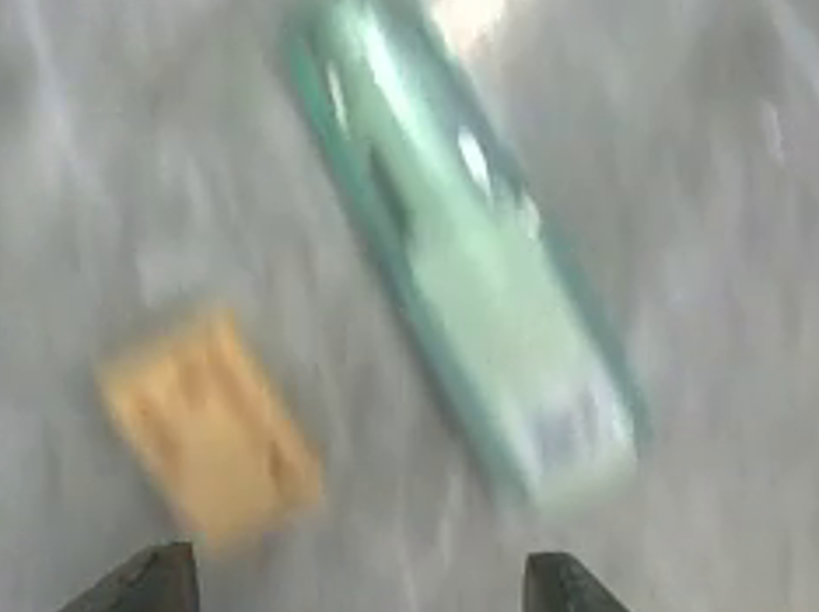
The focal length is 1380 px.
Would you mind estimating how wide the small yellow eraser is? No need to be exact.
Approximately 2 cm.
What is the longest dimension of the small yellow eraser? No need to be exact.
About 3 cm, I think.
How far is the small yellow eraser at column 204, row 421 located from the green clip at column 467, row 246? No need to be exact.
Estimated: 5 cm.
I'd like the distance from the camera to the small yellow eraser. No need to be exact.
I'd estimate 21 cm.
